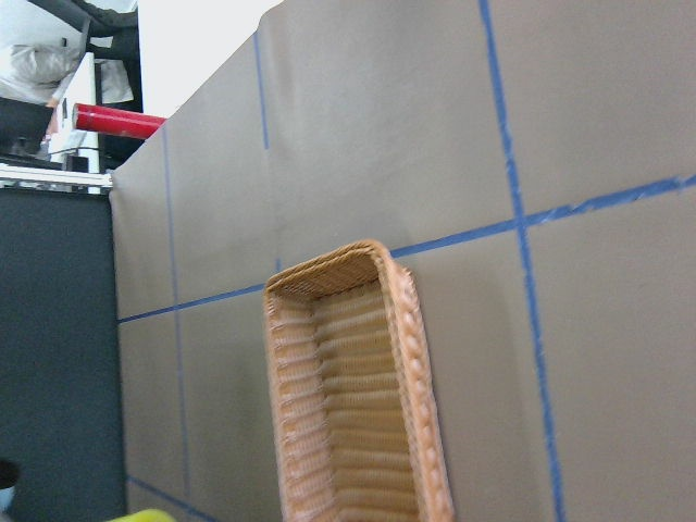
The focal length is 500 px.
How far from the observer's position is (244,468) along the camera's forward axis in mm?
839

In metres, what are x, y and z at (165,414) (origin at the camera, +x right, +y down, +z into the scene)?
(-0.402, 0.340, 1.100)

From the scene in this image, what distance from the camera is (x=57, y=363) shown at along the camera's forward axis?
1260 mm

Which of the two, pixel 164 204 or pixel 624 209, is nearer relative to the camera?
pixel 624 209

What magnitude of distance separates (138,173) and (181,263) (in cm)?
33.7

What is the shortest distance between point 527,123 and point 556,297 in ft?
0.505

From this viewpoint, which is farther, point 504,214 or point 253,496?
point 253,496

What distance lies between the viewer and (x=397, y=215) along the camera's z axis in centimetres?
56.4

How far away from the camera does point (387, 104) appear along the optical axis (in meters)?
0.574

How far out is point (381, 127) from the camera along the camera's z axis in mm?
582

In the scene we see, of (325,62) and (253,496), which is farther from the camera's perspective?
(253,496)

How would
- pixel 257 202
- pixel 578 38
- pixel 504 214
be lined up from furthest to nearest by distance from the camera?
pixel 257 202
pixel 504 214
pixel 578 38

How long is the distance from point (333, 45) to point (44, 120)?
1774 mm

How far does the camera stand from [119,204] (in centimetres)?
135.2

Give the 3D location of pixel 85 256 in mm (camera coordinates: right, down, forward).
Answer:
(-702, -9, 1337)

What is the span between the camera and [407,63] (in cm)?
54.9

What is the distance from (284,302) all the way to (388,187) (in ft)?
0.684

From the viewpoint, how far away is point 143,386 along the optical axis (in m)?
1.217

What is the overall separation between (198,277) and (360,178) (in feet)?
1.603

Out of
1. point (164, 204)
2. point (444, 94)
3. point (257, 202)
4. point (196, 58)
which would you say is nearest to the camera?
point (444, 94)

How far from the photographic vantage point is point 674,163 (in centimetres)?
35.6

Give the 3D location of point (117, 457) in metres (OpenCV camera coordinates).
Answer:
(-0.601, 0.515, 1.305)

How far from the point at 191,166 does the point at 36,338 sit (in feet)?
2.140
